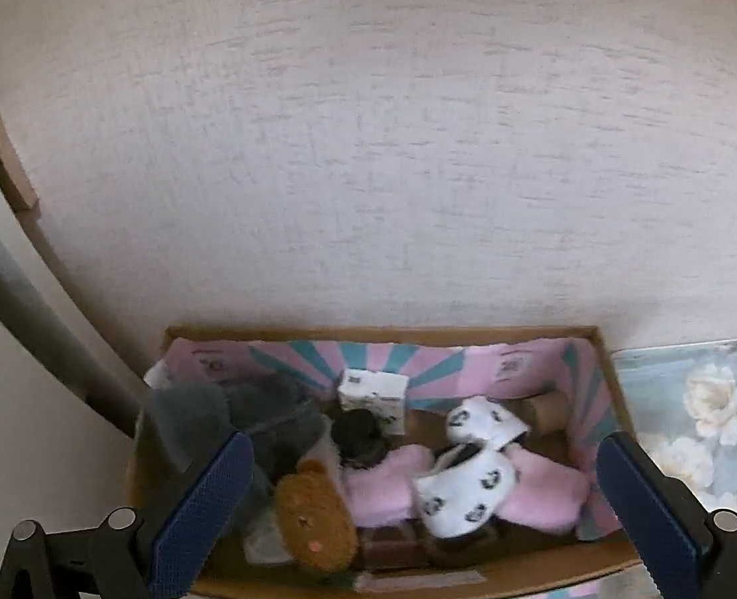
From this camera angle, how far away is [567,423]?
11.33 inches

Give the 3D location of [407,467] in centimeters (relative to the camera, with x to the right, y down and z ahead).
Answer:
(2.6, 11.9, 27.4)

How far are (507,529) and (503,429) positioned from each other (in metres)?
0.08

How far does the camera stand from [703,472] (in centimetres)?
27.8

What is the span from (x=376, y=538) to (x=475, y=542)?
0.07 m

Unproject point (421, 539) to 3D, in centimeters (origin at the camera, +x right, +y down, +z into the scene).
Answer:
(3.4, 17.2, 25.6)

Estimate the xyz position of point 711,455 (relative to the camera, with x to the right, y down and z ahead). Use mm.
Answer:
(349, 153, 287)

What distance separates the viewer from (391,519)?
10.37 inches

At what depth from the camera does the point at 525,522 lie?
24.4 centimetres

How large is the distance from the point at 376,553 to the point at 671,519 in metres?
0.25

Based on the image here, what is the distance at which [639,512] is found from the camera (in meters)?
0.07

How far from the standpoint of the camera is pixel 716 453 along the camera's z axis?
287mm

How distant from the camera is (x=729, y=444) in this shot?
0.29 meters

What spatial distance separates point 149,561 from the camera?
0.06 meters

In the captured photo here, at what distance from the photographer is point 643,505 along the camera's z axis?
0.07 metres

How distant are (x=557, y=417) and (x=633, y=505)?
23.6 cm
